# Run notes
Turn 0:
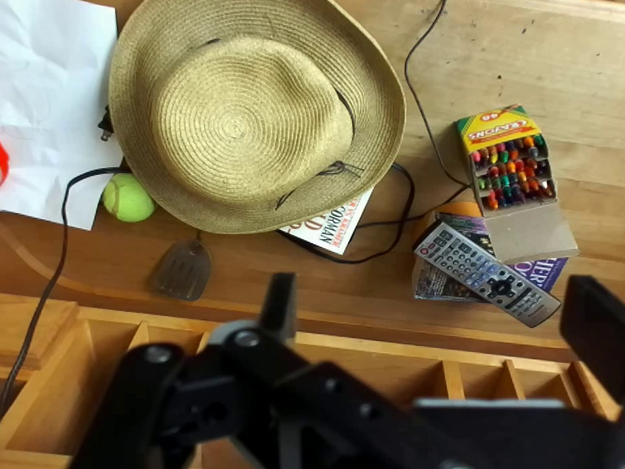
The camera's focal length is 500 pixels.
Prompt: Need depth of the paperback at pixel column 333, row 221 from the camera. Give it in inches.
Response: Maybe 23.8in.

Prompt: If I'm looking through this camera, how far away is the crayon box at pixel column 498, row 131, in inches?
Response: 20.2in or so.

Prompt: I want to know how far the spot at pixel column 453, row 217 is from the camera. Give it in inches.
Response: Roughly 22.3in.

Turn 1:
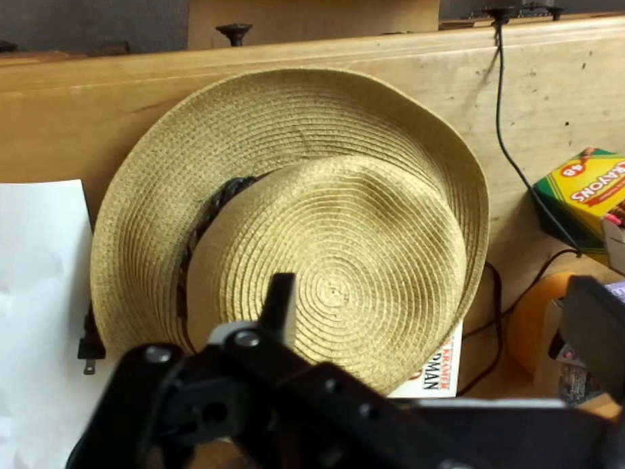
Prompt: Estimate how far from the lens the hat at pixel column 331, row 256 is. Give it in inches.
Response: Approximately 12.4in.

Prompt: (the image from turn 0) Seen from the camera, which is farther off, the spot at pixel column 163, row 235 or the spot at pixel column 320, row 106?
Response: Farther: the spot at pixel column 163, row 235

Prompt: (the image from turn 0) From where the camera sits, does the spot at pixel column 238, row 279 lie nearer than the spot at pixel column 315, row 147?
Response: no

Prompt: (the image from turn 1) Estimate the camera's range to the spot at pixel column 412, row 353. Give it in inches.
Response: The spot at pixel column 412, row 353 sits about 12.0in away.

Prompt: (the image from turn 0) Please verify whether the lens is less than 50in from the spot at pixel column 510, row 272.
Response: yes

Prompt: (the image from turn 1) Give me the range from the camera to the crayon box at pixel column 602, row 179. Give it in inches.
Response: It's about 16.4in away.

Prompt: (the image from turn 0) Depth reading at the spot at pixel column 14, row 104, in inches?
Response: I'd say 23.1in.

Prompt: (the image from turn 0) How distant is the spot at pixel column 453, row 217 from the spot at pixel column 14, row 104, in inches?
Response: About 20.5in.

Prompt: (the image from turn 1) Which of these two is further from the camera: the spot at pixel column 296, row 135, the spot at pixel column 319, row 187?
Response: The spot at pixel column 296, row 135, by depth.

